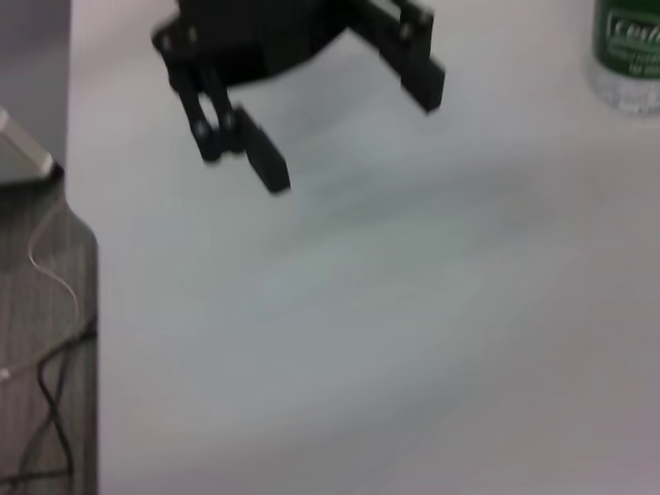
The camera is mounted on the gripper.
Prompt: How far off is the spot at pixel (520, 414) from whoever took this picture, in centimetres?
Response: 27.3 cm

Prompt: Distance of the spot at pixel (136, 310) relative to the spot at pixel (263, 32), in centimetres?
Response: 18.8 cm

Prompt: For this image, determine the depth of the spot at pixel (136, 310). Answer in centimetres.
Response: 35.6 cm

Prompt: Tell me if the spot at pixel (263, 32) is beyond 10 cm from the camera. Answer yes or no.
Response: Yes

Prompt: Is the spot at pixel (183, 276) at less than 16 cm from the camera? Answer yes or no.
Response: No

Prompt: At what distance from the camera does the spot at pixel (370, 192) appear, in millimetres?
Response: 359 mm

